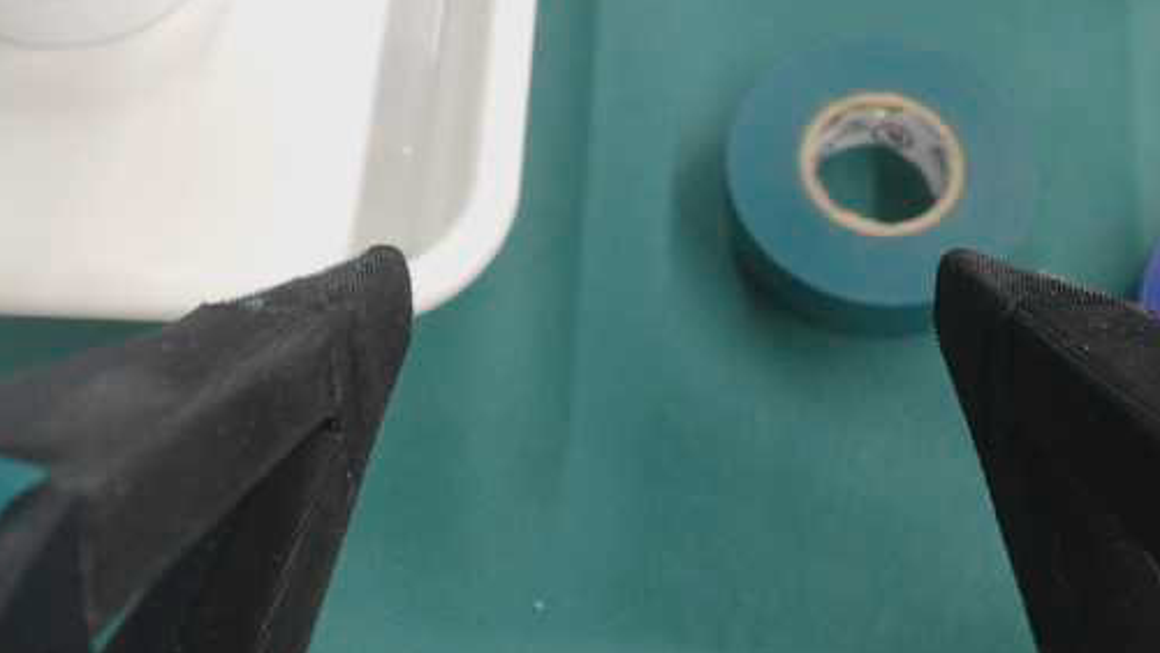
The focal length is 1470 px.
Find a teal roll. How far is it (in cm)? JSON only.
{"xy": [857, 272], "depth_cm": 32.0}
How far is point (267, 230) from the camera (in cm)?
34.1
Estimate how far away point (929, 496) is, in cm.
31.7
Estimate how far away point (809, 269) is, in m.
0.32
